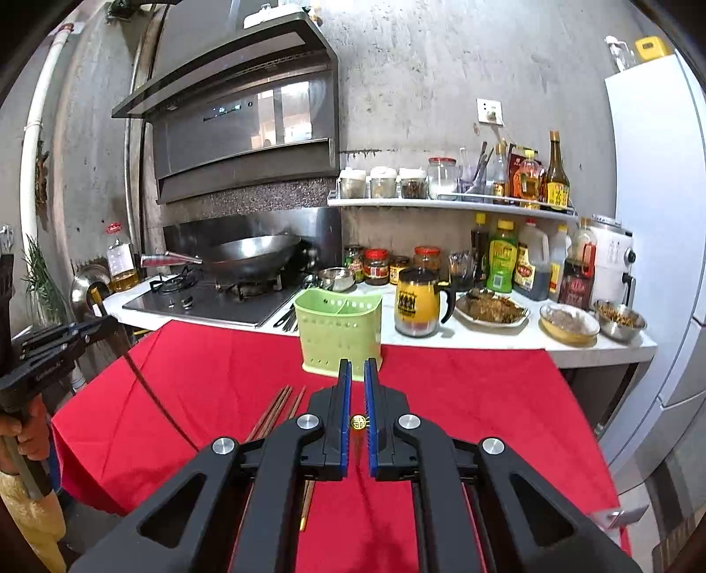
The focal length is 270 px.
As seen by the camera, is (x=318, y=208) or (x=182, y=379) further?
(x=318, y=208)

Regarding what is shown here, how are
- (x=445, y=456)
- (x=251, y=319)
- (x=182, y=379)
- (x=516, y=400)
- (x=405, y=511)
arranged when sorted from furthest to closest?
(x=251, y=319) → (x=182, y=379) → (x=516, y=400) → (x=405, y=511) → (x=445, y=456)

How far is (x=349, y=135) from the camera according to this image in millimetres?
792

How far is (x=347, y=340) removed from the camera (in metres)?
0.435

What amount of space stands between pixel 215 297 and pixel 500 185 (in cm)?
96.3

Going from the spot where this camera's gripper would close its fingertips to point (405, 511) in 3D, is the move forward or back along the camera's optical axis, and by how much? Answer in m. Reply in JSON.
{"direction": "forward", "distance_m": 0.104}

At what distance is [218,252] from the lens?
88.9 centimetres

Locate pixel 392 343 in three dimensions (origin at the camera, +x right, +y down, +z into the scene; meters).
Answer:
(0.078, 0.090, 0.575)

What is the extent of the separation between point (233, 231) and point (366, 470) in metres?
1.018

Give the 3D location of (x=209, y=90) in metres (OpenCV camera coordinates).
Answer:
(-0.558, -0.805, 0.685)

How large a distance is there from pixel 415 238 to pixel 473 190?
26.2 centimetres

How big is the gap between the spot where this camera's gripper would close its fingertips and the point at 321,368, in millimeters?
365

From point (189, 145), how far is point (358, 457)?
3.992ft

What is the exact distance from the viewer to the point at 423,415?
374mm

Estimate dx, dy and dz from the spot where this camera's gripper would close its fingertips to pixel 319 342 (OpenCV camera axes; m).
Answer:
(-0.064, 0.033, 0.325)

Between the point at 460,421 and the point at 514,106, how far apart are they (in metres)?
0.957

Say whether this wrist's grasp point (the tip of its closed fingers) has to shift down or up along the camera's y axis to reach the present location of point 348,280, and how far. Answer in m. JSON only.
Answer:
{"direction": "up", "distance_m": 0.102}

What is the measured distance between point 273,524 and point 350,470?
306 mm

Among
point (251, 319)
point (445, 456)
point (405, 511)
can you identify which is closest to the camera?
point (445, 456)

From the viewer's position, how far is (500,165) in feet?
2.179

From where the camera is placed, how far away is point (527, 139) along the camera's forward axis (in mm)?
658

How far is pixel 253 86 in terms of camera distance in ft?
2.280

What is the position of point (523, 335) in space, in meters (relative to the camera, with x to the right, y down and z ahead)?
(0.403, 0.083, 0.564)

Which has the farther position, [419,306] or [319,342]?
[419,306]

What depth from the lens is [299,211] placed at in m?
0.929

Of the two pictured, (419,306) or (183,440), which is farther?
(419,306)

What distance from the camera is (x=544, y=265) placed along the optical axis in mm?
715
